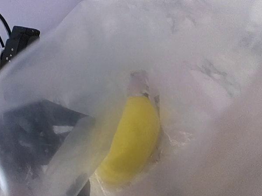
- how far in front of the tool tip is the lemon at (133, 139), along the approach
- 4.6 centimetres
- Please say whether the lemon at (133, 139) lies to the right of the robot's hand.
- yes
